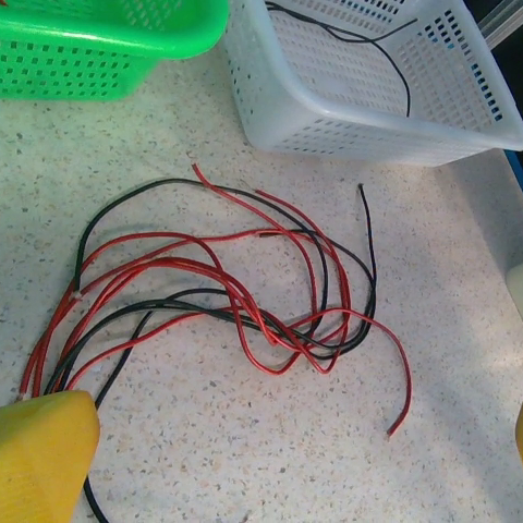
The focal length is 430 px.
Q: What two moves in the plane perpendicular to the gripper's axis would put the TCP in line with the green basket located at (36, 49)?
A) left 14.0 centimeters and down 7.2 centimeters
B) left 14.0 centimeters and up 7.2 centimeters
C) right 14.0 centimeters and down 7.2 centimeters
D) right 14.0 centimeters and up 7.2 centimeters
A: B
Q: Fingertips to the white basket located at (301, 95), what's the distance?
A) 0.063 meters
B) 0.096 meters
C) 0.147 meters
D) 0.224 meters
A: D
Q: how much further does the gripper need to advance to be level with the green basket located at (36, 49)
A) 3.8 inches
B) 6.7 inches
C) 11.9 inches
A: B
